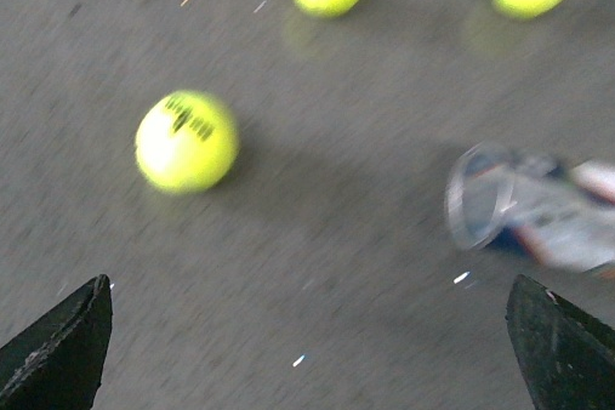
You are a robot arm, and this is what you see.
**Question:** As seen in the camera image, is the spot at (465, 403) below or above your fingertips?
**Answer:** The spot at (465, 403) appears below the fingertips in the camera image.

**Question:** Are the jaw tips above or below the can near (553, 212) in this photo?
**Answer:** The jaw tips appear below the can near (553, 212) in the photo.

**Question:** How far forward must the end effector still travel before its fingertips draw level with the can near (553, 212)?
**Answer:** Roughly 0.20 m ahead of the tips.

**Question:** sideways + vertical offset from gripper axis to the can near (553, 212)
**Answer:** Go 0.19 m to the right and 0.11 m down.

